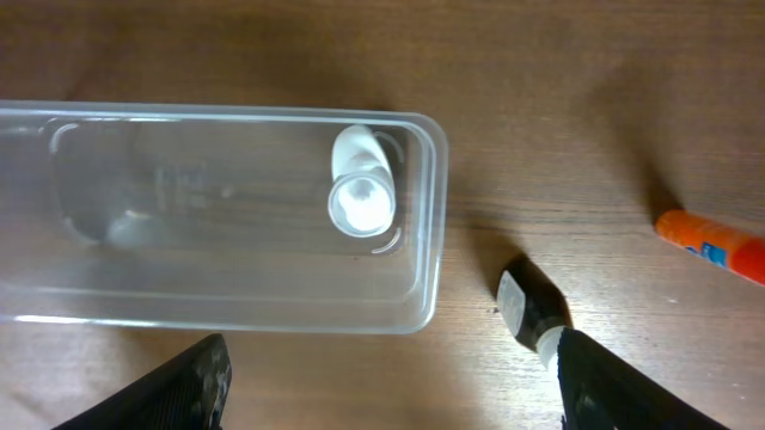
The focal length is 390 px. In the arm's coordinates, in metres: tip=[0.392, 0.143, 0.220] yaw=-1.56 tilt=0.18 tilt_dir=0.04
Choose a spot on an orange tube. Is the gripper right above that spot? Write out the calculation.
Orange tube: at (715, 244)
Spot straight below the gripper: (381, 226)
Gap right in the picture ≈ 0.231 m
Gap up in the picture ≈ -0.029 m
Picture right, in the arm's axes = (cos(yaw), sin(yaw)) = (cos(-1.56), sin(-1.56)) = (0.011, -1.000)
Picture up, in the arm's axes = (-sin(yaw), cos(yaw)) = (1.000, 0.011)
Move = gap right · picture right + gap up · picture up = 0.231 · (0.011, -1.000) + (-0.029) · (1.000, 0.011) = (-0.026, -0.231) m
Goal = tip + move = (0.392, 0.143) + (-0.026, -0.231) = (0.366, -0.088) m
Length of the move = √((-0.026)² + (-0.231)²) = 0.232 m
Lined up (within 0.02 m)? 0.232 ≥ 0.02, so no
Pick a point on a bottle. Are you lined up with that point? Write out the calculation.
Bottle: at (362, 195)
Spot straight below the gripper: (381, 226)
Gap right in the picture ≈ -0.010 m
Gap up in the picture ≈ 0.018 m
Picture right, in the arm's axes = (cos(yaw), sin(yaw)) = (cos(-1.56), sin(-1.56)) = (0.011, -1.000)
Picture up, in the arm's axes = (-sin(yaw), cos(yaw)) = (1.000, 0.011)
Move = gap right · picture right + gap up · picture up = -0.010 · (0.011, -1.000) + 0.018 · (1.000, 0.011) = (0.018, 0.010) m
Goal = tip + move = (0.392, 0.143) + (0.018, 0.010) = (0.410, 0.153) m
Length of the move = √(0.018² + 0.010²) = 0.021 m
Lined up (within 0.02 m)? 0.021 ≥ 0.02, so no
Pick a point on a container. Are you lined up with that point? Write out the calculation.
Container: at (142, 287)
Spot straight below the gripper: (381, 226)
Gap right in the picture ≈ -0.215 m
Gap up in the picture ≈ -0.093 m
Picture right, in the arm's axes = (cos(yaw), sin(yaw)) = (cos(-1.56), sin(-1.56)) = (0.011, -1.000)
Picture up, in the arm's axes = (-sin(yaw), cos(yaw)) = (1.000, 0.011)
Move = gap right · picture right + gap up · picture up = -0.215 · (0.011, -1.000) + (-0.093) · (1.000, 0.011) = (-0.095, 0.214) m
Goal = tip + move = (0.392, 0.143) + (-0.095, 0.214) = (0.297, 0.357) m
Length of the move = √((-0.095)² + 0.214²) = 0.234 m
Lined up (within 0.02 m)? 0.234 ≥ 0.02, so no
